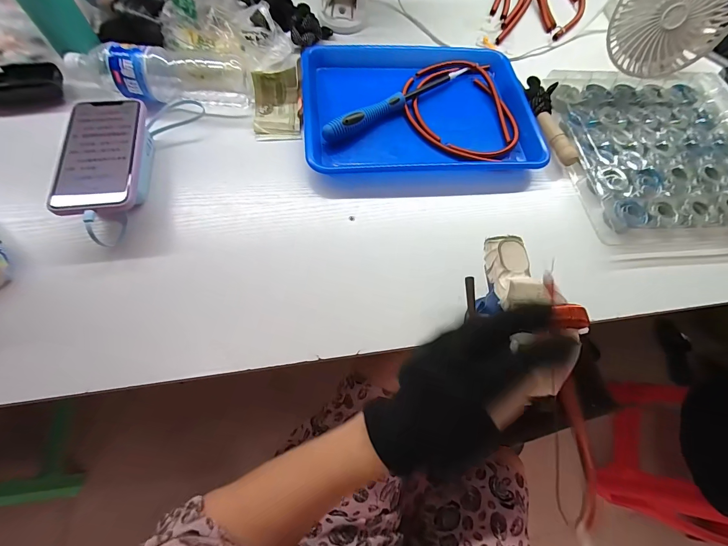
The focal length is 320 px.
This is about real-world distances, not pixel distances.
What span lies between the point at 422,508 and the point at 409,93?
0.696 meters

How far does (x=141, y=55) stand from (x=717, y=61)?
984mm

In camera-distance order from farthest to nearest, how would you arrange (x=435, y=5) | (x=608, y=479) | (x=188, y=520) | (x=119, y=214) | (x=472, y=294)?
(x=608, y=479) → (x=435, y=5) → (x=119, y=214) → (x=472, y=294) → (x=188, y=520)

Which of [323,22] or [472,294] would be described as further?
[323,22]

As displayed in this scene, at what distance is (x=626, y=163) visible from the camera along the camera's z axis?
449 millimetres

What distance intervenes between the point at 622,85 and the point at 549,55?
138 mm

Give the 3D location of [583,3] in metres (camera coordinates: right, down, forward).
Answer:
(0.449, -0.550, 0.657)

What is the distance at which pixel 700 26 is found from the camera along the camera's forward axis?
456 millimetres

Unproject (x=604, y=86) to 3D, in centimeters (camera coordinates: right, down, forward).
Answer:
(39.2, -30.5, 52.4)

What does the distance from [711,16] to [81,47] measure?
868 mm

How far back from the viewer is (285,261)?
42.4cm

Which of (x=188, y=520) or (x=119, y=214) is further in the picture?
(x=119, y=214)

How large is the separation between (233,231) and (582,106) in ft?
1.815

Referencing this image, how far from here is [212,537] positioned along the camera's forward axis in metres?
0.235

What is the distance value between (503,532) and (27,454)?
3.161ft

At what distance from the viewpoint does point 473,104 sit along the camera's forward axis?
50.5cm

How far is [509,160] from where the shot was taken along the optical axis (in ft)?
1.522

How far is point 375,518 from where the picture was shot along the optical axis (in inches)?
15.95

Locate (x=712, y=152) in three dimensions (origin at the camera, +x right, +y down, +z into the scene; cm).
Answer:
(51.4, -17.7, 47.3)

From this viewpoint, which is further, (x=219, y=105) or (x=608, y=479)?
(x=608, y=479)

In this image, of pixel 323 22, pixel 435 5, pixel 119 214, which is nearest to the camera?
pixel 119 214

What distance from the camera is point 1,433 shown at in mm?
613

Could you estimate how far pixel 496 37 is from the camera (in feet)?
1.937
